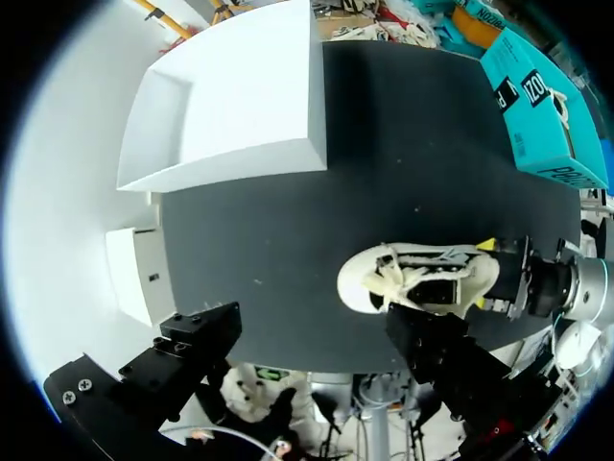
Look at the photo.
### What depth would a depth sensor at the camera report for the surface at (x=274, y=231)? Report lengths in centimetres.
33.4 cm

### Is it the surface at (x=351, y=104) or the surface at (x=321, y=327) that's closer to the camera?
the surface at (x=351, y=104)

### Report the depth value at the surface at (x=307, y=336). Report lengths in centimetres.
34.4 cm

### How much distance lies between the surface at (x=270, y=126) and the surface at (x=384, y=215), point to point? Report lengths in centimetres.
24.6 cm

